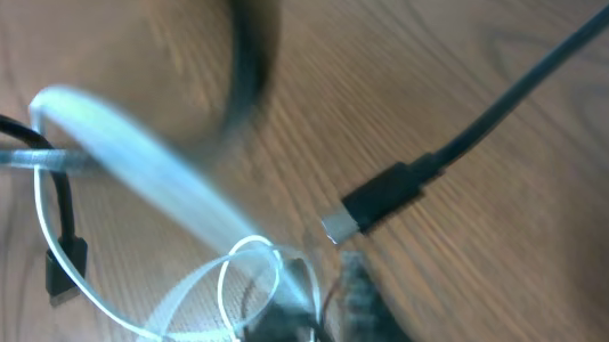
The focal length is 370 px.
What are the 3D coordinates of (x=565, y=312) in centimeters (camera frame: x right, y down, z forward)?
(16.5, 9.0, 22.8)

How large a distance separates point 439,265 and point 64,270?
1.104 feet

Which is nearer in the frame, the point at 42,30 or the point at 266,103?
the point at 266,103

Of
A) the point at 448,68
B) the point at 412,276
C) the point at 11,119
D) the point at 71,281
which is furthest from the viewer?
the point at 11,119

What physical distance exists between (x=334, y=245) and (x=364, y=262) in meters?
0.03

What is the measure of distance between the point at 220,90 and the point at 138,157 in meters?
0.11

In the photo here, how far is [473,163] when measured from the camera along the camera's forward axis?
11.16 inches

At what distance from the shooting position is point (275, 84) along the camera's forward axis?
376 millimetres

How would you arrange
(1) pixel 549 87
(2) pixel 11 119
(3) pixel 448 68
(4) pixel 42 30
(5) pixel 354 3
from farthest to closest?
(4) pixel 42 30
(2) pixel 11 119
(5) pixel 354 3
(3) pixel 448 68
(1) pixel 549 87

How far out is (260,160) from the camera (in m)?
0.34

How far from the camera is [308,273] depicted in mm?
288

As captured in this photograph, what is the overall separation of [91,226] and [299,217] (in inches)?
8.50

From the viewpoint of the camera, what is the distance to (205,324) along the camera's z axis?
0.972 feet

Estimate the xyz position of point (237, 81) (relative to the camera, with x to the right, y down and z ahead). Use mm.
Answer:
(-70, -95, 394)

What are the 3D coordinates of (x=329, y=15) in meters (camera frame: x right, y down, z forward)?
(0.027, -0.168, 0.395)

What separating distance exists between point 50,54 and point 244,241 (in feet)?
1.41

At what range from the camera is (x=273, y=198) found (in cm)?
32.3

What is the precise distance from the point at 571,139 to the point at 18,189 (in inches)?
21.60

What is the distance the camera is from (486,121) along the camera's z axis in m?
0.29

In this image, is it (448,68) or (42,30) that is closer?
(448,68)

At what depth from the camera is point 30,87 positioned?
50.4 centimetres

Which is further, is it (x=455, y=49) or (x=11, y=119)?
(x=11, y=119)

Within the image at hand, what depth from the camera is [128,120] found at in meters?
0.42
